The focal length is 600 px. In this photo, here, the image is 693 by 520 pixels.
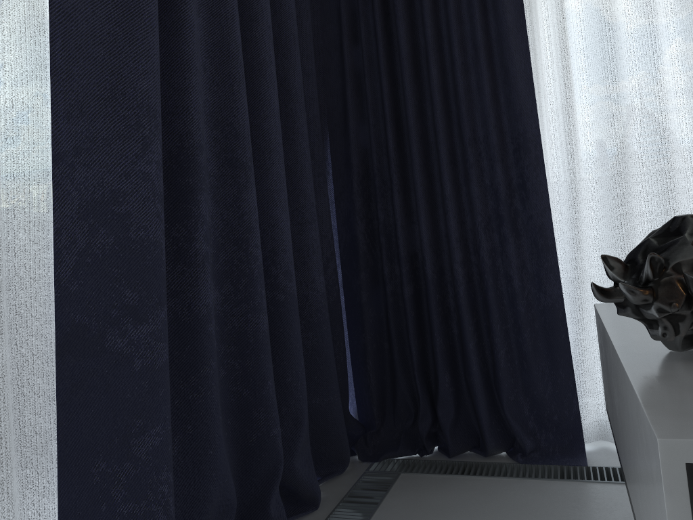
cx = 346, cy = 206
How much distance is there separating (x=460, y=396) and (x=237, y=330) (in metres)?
0.87

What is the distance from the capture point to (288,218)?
152 centimetres

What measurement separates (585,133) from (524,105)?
0.75ft

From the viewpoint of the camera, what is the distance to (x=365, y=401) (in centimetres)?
195

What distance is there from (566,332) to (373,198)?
727 millimetres

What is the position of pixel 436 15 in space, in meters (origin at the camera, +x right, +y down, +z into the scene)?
(0.29, -0.61, 1.92)

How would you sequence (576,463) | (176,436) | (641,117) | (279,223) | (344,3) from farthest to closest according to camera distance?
(344,3) > (641,117) > (576,463) > (279,223) > (176,436)

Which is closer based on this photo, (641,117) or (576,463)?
(576,463)

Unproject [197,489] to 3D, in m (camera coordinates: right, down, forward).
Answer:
(-0.29, 0.56, 1.17)

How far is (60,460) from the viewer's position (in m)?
0.87

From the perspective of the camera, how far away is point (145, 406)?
3.26 feet

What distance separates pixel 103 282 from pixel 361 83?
127 cm

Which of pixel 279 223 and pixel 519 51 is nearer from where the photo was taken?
pixel 279 223

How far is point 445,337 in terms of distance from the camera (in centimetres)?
185

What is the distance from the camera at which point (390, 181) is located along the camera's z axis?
1.94 m

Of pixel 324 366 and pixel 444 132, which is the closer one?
pixel 324 366

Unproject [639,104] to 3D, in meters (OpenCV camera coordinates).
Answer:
(0.88, -0.31, 1.80)

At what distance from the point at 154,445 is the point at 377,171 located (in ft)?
3.76

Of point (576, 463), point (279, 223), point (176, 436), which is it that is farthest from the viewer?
point (576, 463)

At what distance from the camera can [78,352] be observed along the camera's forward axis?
0.91 metres

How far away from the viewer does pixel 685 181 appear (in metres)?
1.76

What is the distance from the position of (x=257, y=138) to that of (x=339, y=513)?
96 cm

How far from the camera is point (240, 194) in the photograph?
1.34 meters
